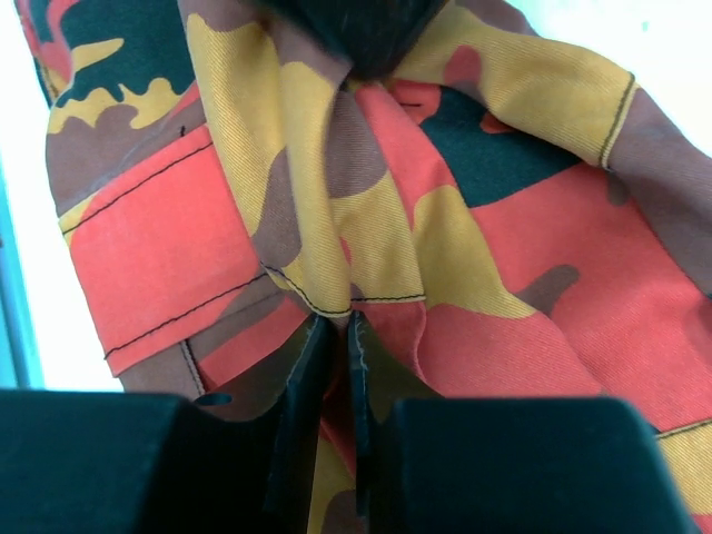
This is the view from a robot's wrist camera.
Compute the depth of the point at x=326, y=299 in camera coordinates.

Estimated at 13.0 cm.

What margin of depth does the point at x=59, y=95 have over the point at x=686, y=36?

3.2 cm.

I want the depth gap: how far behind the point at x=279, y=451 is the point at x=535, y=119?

By about 6.6 cm.

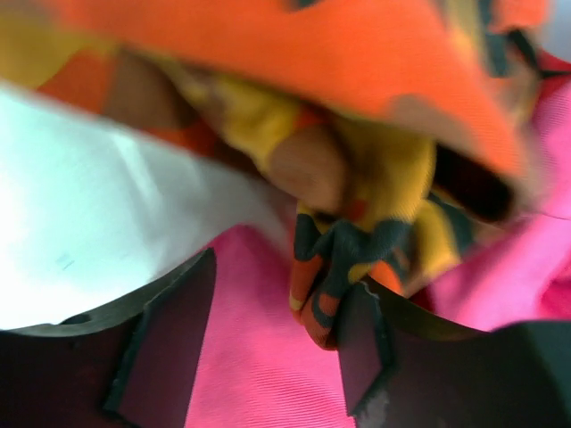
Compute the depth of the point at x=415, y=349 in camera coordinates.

Estimated at 5.3 cm.

